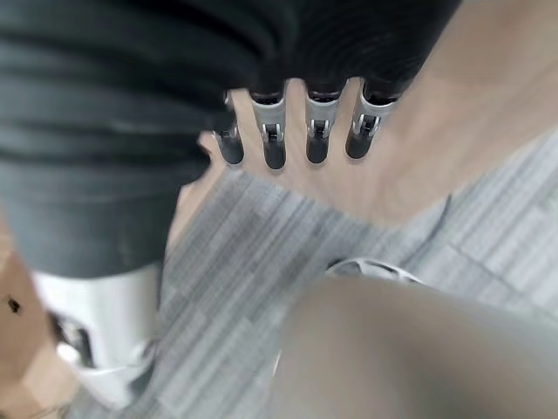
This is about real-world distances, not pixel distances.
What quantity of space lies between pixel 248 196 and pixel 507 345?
0.586m

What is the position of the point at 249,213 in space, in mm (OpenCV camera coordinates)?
(-35, -20, 659)

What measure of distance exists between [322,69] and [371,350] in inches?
5.57

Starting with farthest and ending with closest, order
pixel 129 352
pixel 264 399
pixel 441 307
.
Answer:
pixel 264 399, pixel 441 307, pixel 129 352

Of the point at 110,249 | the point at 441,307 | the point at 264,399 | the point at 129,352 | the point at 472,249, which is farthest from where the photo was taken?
the point at 264,399

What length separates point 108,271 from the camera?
6.1 centimetres

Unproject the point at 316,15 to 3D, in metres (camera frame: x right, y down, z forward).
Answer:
(0.009, -0.035, 0.048)

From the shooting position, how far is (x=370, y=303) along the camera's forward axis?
0.178m

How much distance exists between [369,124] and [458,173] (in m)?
0.060

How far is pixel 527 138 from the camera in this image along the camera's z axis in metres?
0.106

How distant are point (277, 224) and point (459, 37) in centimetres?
58.0

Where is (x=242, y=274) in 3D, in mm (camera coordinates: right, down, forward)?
(-52, 125, 657)

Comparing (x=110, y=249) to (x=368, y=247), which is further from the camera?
(x=368, y=247)

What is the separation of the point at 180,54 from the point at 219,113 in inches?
0.66

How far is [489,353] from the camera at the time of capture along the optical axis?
98 mm

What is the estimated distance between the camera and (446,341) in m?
0.136

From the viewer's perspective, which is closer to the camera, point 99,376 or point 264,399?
point 99,376

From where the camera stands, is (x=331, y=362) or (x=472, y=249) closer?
(x=331, y=362)

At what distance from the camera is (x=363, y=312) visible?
17.3cm

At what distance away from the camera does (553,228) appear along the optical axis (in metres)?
0.514

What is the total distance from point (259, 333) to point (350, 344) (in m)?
0.521

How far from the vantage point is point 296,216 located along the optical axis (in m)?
0.632

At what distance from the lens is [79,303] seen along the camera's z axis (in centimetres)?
6.4
